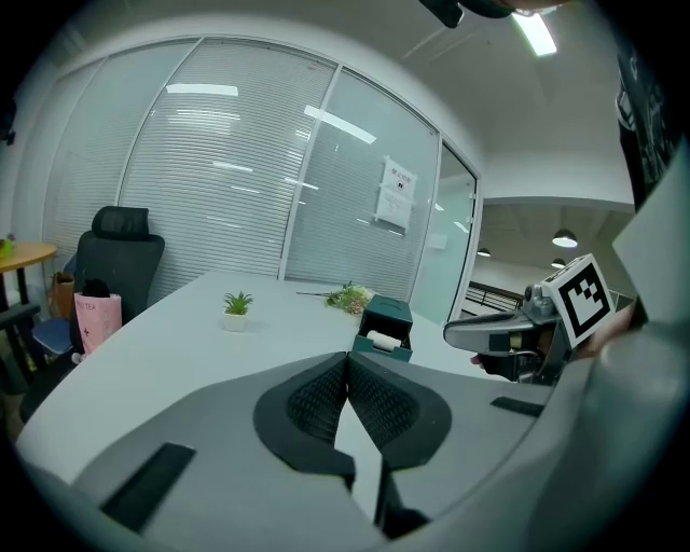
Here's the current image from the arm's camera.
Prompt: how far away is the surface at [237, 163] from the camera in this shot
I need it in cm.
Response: Around 68.0cm.

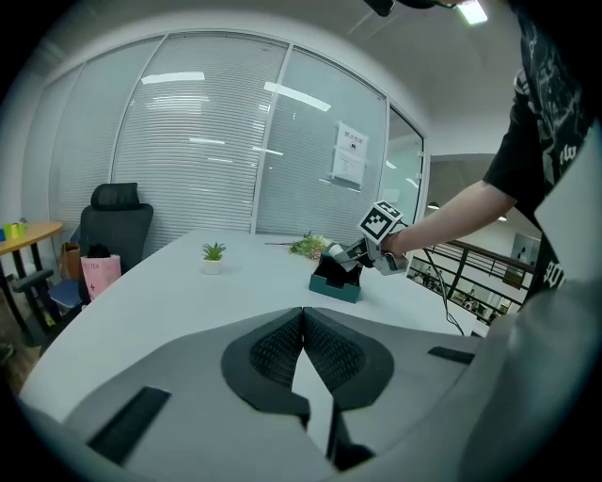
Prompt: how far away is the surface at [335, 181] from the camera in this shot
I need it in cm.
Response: Around 109.1cm.

